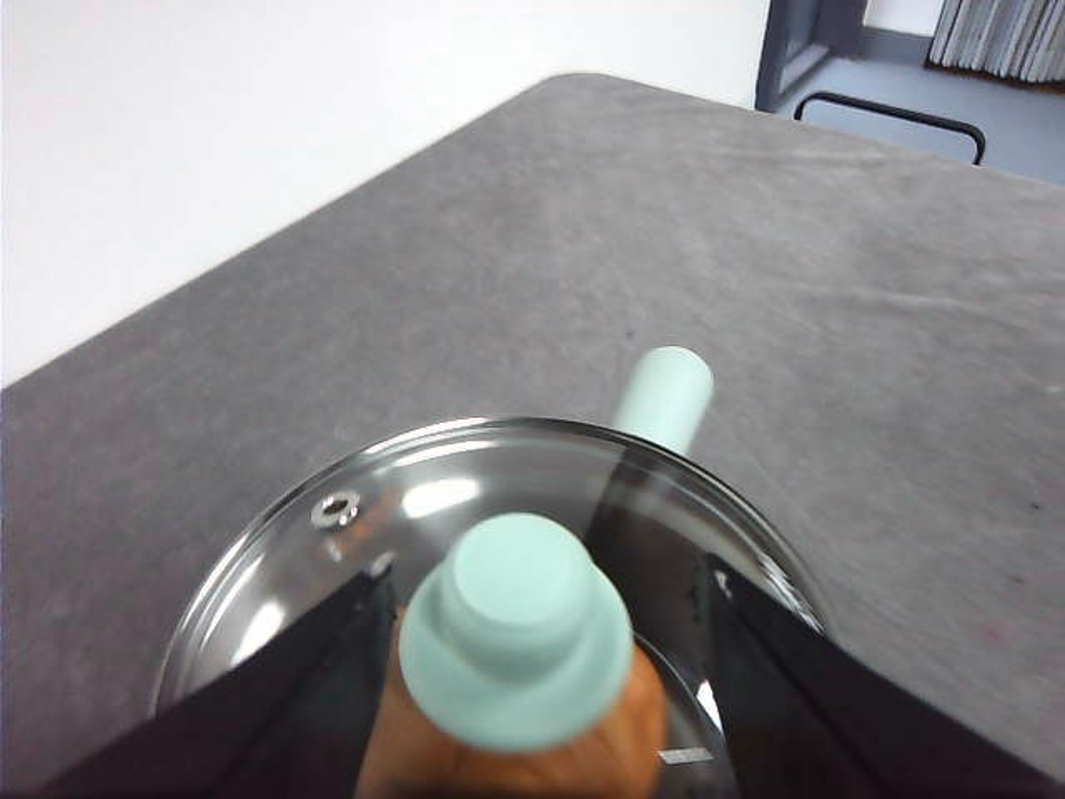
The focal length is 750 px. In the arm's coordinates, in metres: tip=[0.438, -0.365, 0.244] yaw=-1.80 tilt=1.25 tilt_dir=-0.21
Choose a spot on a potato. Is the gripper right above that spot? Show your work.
Potato: at (643, 724)
Spot straight below the gripper: (565, 722)
Offset right in the image ~ 0.019 m
Offset up in the image ~ 0.020 m
Image right, in the arm's axes = (cos(yaw), sin(yaw)) = (cos(-1.80), sin(-1.80)) = (-0.227, -0.974)
Image up, in the arm's axes = (-sin(yaw), cos(yaw)) = (0.974, -0.227)
Move = offset right * image right + offset up * image up = 0.019 * (-0.227, -0.974) + 0.020 * (0.974, -0.227) = (0.015, -0.023) m
New position = tip + move = (0.438, -0.365) + (0.015, -0.023) = (0.453, -0.388) m
Distance to move = sqrt(0.015**2 + (-0.023)**2) = 0.027 m
Lined up (within 0.02 m)? 0.027 >= 0.02, so no
